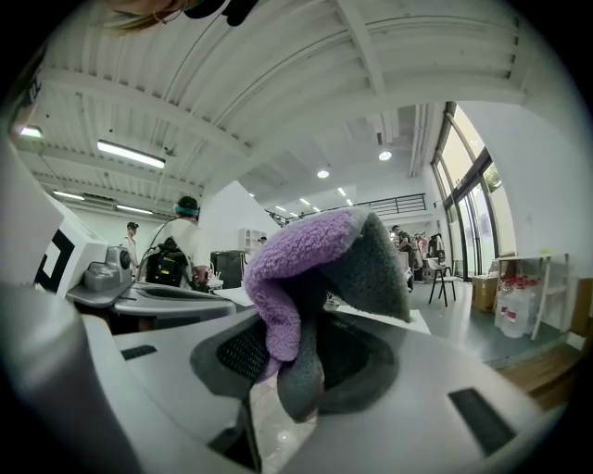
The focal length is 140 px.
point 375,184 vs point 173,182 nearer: point 173,182
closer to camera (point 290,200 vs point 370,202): point 370,202
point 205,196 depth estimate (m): 2.75
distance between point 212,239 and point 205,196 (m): 1.00
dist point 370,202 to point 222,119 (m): 5.88
